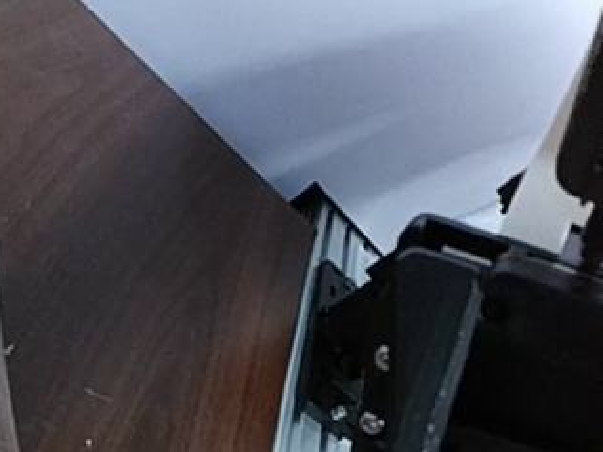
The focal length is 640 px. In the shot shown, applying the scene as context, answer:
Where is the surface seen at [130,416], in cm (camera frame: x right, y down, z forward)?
(-9.9, 10.5, 34.6)

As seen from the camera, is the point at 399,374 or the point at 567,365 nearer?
the point at 399,374

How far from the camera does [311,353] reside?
0.508 m

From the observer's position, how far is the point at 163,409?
368 millimetres

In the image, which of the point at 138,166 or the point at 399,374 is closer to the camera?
the point at 399,374

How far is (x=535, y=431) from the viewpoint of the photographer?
16.2 cm

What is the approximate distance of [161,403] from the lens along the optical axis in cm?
37.0

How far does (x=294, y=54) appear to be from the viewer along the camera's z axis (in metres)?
0.652

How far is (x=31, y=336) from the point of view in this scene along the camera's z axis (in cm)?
32.7

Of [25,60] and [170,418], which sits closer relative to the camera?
[170,418]

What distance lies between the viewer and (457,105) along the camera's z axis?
26.04 inches

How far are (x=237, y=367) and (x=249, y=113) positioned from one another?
1.069 feet

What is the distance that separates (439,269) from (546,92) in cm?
56.5

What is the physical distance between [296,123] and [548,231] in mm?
541

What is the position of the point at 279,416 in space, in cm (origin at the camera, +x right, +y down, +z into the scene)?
(-1.7, 13.6, 44.7)

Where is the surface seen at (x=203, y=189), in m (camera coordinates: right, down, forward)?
(-0.085, -0.032, 0.558)

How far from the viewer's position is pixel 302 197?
732 millimetres

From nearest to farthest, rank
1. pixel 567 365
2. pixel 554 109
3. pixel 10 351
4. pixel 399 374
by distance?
pixel 399 374 → pixel 567 365 → pixel 10 351 → pixel 554 109

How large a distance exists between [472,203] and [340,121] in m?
0.182

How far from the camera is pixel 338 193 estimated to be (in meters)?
0.741

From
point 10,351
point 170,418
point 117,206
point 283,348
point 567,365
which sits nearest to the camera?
point 567,365

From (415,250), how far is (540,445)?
0.067 meters

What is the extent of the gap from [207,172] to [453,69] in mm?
271
